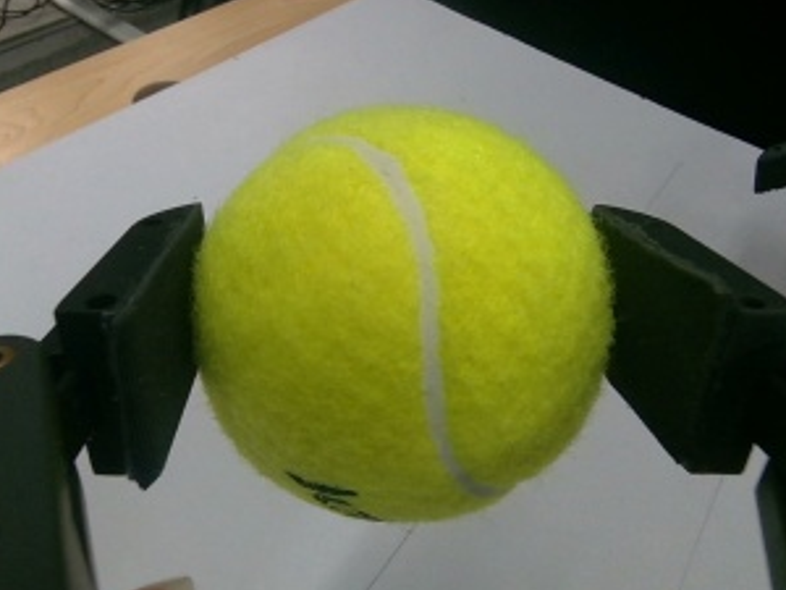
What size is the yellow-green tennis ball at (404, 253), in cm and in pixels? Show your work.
Actual span ~ 6.5 cm
Opposite edges: (404, 108), (404, 520)
Span in pixels = 520 - 108 = 412 px
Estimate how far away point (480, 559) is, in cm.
21.7
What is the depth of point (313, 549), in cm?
21.3
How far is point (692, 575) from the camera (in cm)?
22.2
